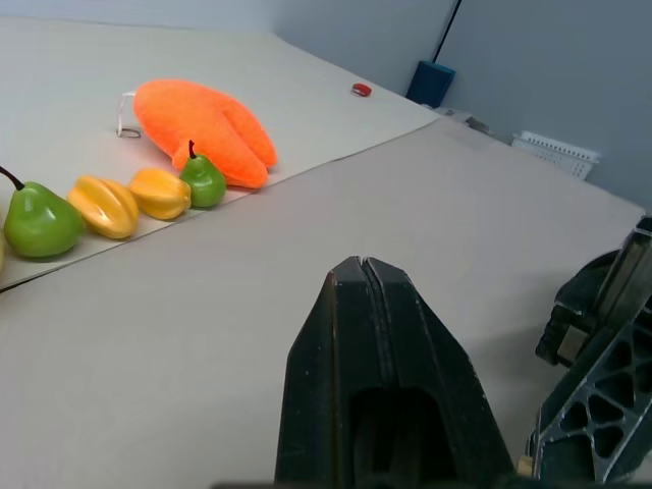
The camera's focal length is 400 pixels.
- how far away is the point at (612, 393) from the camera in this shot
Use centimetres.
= 10.9
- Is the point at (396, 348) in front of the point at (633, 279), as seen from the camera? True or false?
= True
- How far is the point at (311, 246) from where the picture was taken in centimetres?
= 28.0
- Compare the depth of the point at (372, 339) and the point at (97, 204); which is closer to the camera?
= point at (372, 339)
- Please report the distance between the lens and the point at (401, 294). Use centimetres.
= 7.2
